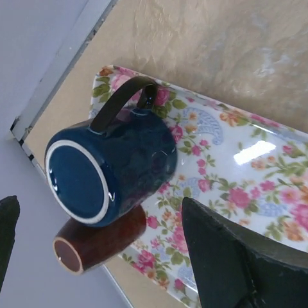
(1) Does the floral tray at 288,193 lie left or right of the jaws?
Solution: right
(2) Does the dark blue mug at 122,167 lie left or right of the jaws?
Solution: right
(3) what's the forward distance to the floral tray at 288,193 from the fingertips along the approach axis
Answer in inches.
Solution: 1.3 in
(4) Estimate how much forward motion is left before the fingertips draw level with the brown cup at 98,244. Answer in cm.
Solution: 3.0 cm
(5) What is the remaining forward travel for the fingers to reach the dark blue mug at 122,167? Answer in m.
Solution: 0.048 m
